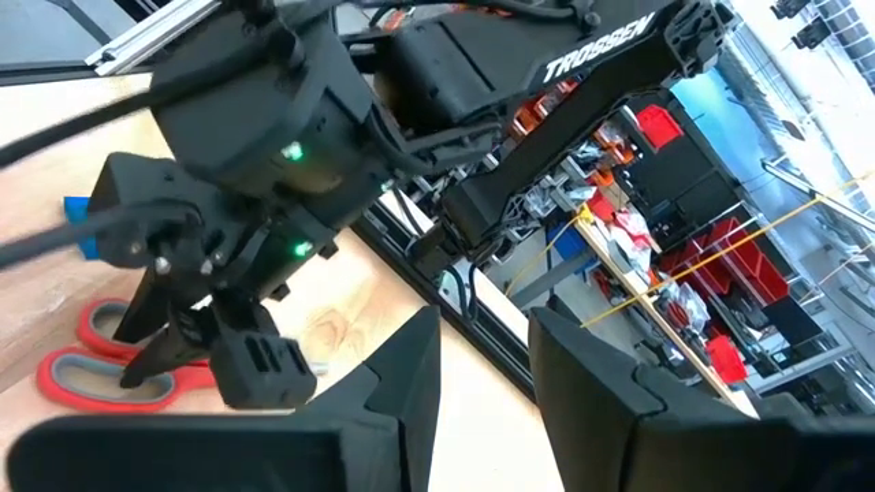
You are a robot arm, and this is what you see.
Is the gripper's horizontal pixel coordinate smaller or larger than the red-handled scissors located at [101, 360]'s, when x is measured from the right edge of the camera image?
smaller
Sweeping sideways from the photo's centre, which direction gets you to the edge without ever passing the red-handled scissors located at [101, 360], right or left?
right
If you rotated this photo by 180 degrees, would the blue block located at [74, 202] be the lower of the two, compared with the red-handled scissors located at [101, 360]?
yes
If the left and right halves of the photo were swapped, would the blue block located at [74, 202] end up in the right half?
yes
